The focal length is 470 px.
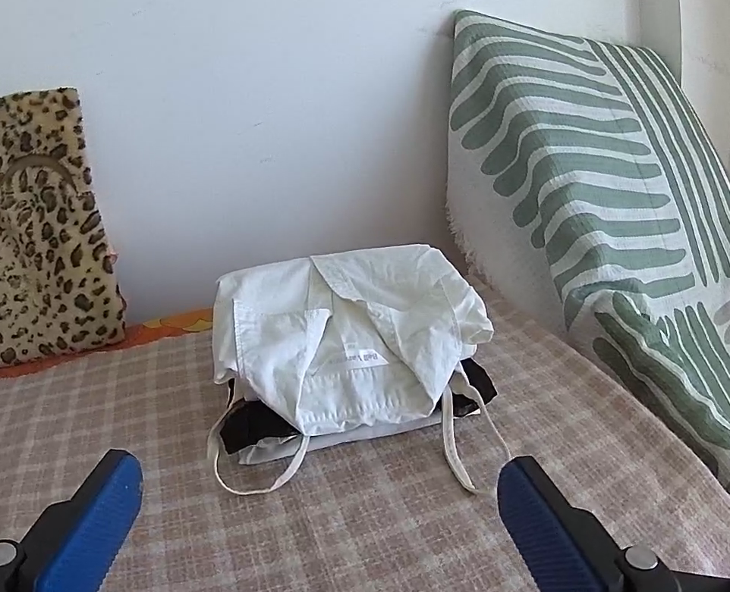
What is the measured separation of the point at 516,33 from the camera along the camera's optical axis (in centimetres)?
61.2

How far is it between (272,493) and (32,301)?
42.9cm

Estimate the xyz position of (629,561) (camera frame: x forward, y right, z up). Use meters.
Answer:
(0.068, 0.052, -0.048)

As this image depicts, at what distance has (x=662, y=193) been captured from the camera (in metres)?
0.607

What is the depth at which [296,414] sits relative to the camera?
1.144 feet

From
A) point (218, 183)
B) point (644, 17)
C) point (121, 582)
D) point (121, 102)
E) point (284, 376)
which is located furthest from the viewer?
point (644, 17)

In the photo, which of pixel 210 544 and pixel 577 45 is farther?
pixel 577 45

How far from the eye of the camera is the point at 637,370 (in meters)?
0.467

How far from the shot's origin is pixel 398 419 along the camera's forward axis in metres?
0.366

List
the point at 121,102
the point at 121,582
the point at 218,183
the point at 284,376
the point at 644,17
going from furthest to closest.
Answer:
the point at 644,17 → the point at 218,183 → the point at 121,102 → the point at 284,376 → the point at 121,582

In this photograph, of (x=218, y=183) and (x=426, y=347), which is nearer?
(x=426, y=347)

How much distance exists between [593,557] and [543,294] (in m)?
0.592

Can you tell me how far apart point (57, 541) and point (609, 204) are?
0.652 m

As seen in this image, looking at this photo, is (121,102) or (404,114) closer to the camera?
(121,102)

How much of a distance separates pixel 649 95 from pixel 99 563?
2.944ft

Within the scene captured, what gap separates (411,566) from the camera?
28.4 centimetres

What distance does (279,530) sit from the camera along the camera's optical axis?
31.0 cm

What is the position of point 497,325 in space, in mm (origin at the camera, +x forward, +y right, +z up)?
(573, 167, -35)

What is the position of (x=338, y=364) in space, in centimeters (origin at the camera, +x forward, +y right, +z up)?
(38.7, -2.2, -5.7)

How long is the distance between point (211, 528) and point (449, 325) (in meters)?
0.257

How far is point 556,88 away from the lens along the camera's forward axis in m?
0.589

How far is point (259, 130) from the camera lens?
0.630m

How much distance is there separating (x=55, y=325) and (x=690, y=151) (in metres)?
1.038
